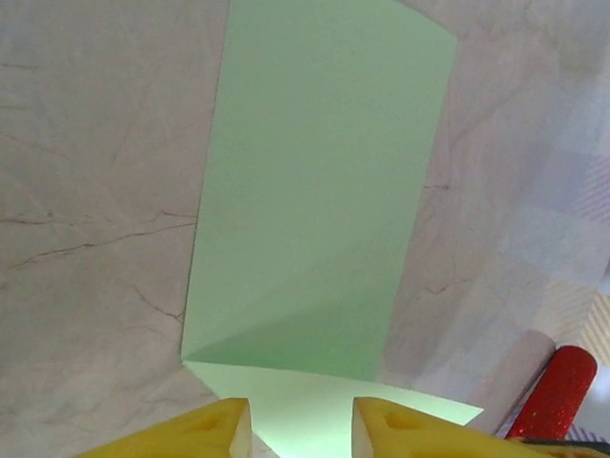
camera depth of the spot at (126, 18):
0.089 m
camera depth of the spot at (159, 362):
0.117 m
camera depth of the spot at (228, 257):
0.124 m
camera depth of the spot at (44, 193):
0.086 m
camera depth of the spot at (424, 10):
0.156 m
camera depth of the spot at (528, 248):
0.316 m
